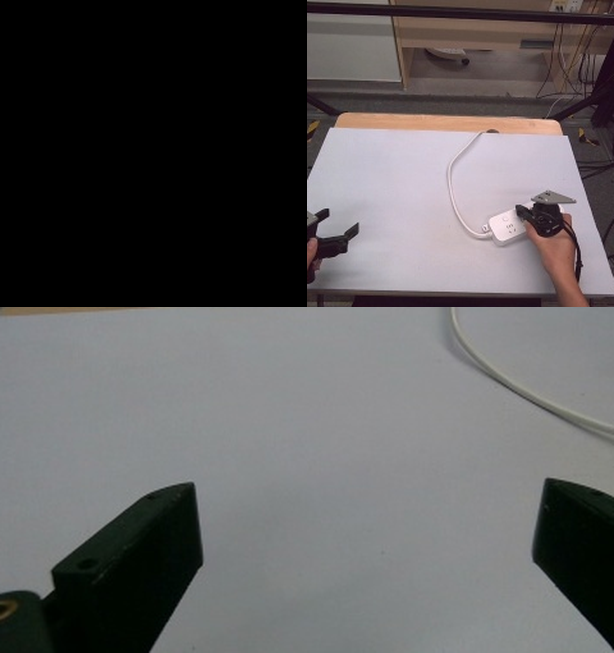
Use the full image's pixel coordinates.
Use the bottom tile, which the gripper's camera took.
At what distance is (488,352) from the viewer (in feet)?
1.21

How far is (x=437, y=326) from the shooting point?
40.9 cm

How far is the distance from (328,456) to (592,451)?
198mm

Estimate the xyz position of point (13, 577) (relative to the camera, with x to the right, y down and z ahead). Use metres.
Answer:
(-0.139, 0.046, 0.185)

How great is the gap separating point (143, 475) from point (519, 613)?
220 mm

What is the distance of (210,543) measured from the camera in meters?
0.20

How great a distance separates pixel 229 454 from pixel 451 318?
0.31 m

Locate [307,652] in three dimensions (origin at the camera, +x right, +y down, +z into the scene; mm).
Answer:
(1, 74, 163)

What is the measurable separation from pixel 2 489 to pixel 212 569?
136mm

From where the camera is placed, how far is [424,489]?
9.17 inches

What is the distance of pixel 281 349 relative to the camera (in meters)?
0.35

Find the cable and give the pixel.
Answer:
[516, 388]

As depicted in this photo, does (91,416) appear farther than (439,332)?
No

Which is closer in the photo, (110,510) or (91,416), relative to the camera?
(110,510)

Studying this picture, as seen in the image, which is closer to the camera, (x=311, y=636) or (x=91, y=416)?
(x=311, y=636)

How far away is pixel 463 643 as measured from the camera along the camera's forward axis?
0.545 ft

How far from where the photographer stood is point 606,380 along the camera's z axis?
341 mm

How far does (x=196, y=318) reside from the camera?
15.48 inches
